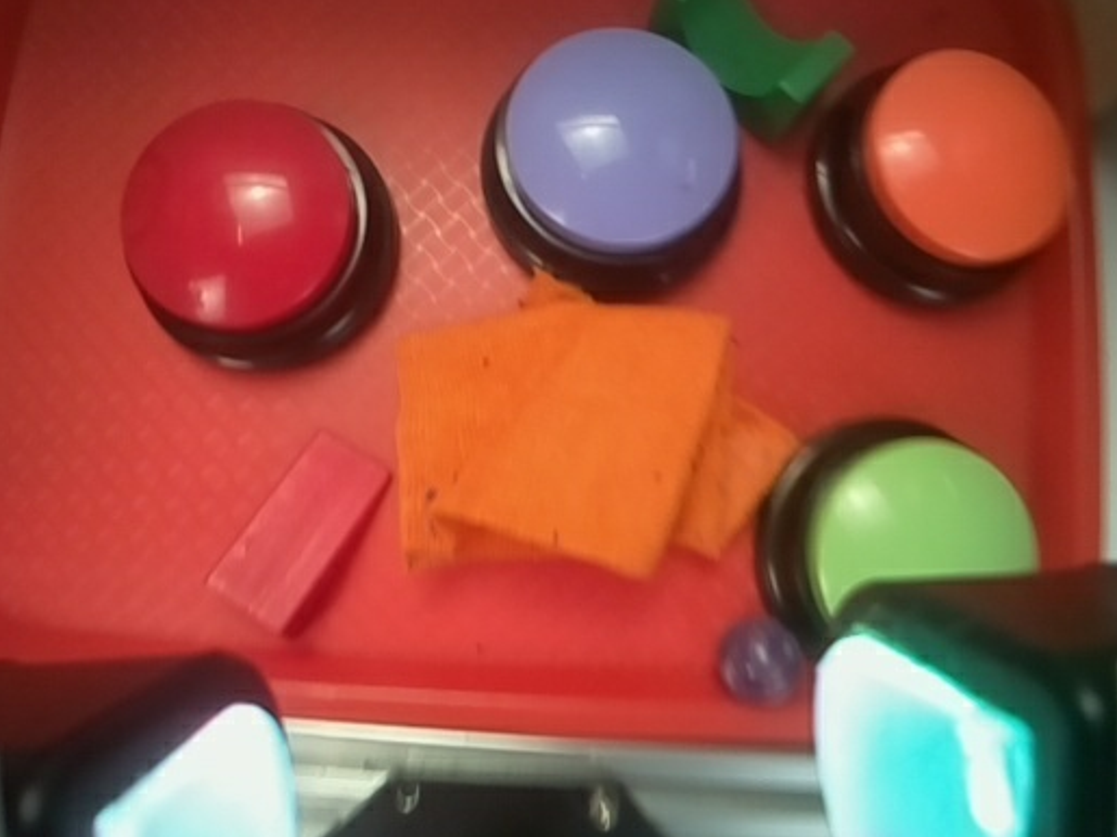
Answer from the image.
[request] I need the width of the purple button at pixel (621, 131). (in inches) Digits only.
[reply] 3
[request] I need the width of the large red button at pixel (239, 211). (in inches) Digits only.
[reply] 3
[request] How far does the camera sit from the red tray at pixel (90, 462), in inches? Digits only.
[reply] 10
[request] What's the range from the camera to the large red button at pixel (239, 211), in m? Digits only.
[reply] 0.21
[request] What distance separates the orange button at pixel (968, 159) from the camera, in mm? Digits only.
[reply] 219
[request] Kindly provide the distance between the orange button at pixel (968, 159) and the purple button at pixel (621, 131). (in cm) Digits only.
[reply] 11
